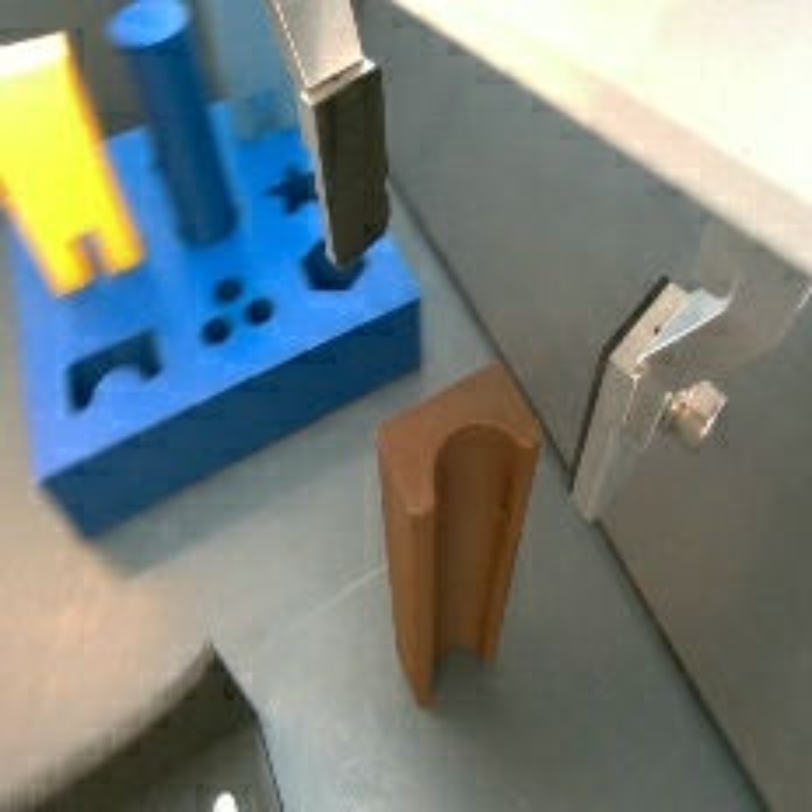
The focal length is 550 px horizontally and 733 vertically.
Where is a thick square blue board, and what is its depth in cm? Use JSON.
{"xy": [138, 439], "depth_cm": 30.0}
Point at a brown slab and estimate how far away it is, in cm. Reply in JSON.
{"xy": [456, 467], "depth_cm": 18.8}
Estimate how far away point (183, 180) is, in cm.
33.3
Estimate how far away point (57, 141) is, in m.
0.297
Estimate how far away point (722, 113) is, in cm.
7.7
